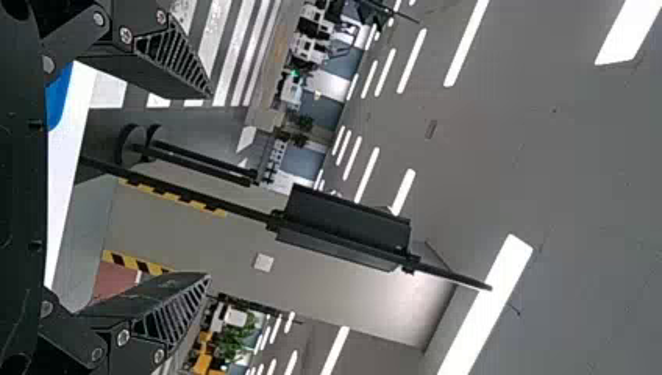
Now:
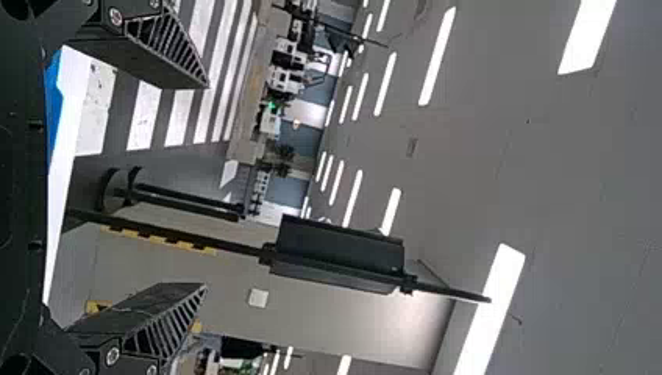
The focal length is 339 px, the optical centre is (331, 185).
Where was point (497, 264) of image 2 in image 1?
[503, 254]
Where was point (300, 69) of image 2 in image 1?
[326, 39]
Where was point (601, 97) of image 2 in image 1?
[638, 93]
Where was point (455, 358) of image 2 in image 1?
[449, 340]
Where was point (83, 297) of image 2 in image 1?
[98, 247]
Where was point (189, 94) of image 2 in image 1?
[212, 56]
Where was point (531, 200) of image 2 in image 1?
[546, 194]
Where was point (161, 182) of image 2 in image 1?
[179, 141]
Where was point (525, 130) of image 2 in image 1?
[550, 121]
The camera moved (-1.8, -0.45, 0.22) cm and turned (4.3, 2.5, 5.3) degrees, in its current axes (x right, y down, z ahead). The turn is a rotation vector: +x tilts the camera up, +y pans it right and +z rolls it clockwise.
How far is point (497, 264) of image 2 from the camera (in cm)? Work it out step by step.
In image 1: (503, 254)
Lens distortion: small
Corrected for the turn = (503, 254) rotated by (-4.3, -2.5, -5.3) degrees = (494, 264)
Disparity in x = 494 - 497 = -3 px, too small to triangulate
Depth ≈ 230.6 cm
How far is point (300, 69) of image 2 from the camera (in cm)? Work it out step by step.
In image 1: (326, 39)
Lens distortion: small
Corrected for the turn = (326, 39) rotated by (-4.3, -2.5, -5.3) degrees = (300, 70)
Disparity in y = 70 - 69 = 1 px, too small to triangulate
Depth ≈ 887.6 cm
